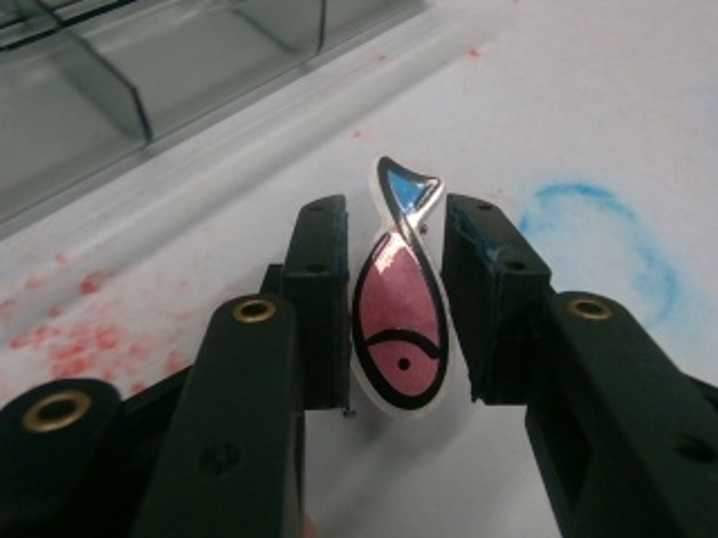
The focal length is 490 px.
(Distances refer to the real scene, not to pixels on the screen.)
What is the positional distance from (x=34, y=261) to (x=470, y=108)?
13.1cm

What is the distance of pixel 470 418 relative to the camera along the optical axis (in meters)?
0.109

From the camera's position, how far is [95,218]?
0.406ft

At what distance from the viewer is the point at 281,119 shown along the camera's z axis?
0.482 feet

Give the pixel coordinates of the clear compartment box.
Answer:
(63,101)

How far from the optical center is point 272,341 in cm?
7.0

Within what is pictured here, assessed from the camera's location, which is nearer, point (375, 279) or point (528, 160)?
point (375, 279)

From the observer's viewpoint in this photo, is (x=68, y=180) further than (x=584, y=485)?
Yes

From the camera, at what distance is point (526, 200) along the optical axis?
14.2 centimetres

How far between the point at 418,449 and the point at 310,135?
0.092 metres

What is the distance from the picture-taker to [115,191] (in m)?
0.128

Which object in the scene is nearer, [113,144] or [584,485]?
[584,485]

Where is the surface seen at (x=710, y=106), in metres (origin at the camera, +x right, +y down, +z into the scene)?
(0.128, -0.059, 0.172)

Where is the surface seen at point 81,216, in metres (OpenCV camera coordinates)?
(-0.070, -0.013, 0.123)

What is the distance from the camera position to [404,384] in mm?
91

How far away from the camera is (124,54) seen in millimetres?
149

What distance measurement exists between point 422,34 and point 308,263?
129 mm

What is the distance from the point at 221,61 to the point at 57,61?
0.047 metres
